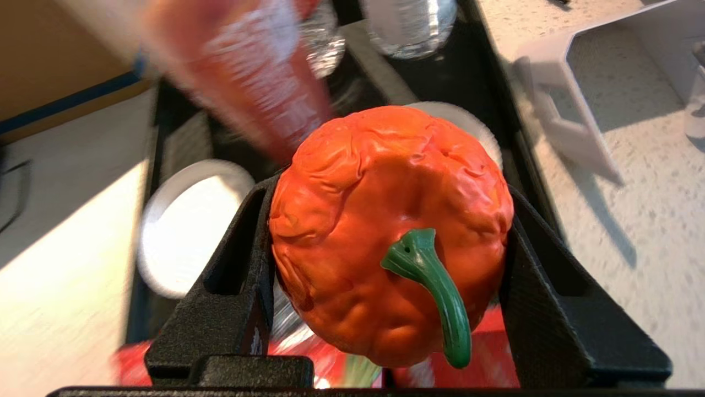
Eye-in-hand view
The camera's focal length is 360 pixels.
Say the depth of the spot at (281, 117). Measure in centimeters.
about 21.6 centimeters

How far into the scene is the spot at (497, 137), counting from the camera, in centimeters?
about 26.9 centimeters

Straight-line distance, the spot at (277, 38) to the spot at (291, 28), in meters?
about 0.012 meters

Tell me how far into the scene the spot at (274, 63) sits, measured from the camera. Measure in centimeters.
about 18.4 centimeters

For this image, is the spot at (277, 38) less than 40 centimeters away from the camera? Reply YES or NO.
YES

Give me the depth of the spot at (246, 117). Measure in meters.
about 0.207 meters

